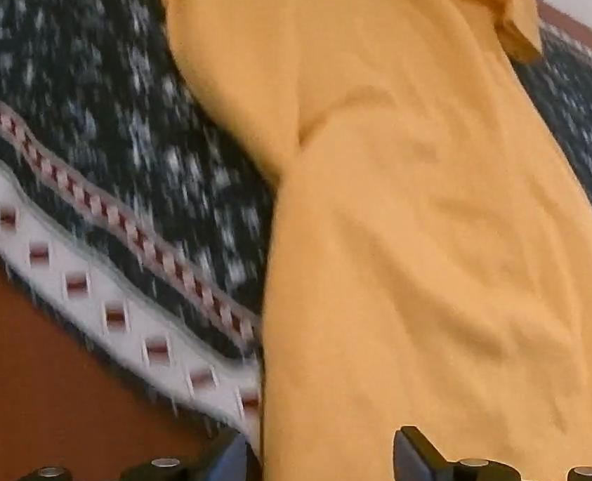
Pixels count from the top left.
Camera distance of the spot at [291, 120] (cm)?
Maybe 25.3 cm.
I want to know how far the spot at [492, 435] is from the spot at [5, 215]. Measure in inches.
Approximately 9.2 in.
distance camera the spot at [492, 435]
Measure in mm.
Around 222 mm.
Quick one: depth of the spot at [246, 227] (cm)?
It's 23.1 cm away.
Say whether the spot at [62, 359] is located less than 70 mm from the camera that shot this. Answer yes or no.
no
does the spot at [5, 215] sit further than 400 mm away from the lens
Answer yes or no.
no
